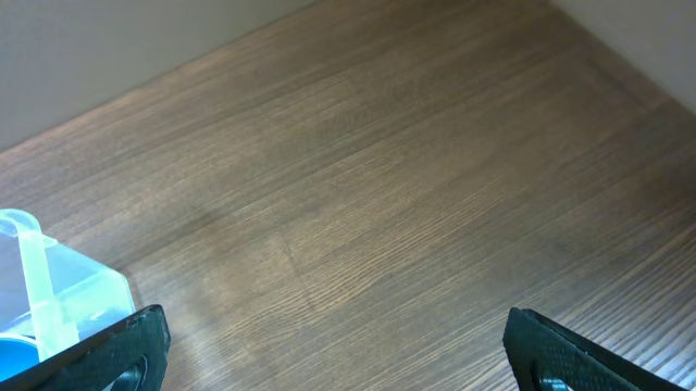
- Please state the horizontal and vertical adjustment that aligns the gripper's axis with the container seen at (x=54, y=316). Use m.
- The gripper should go 0.189 m left and 0.095 m down.
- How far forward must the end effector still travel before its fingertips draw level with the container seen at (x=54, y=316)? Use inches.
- I'd say 3.9 in.
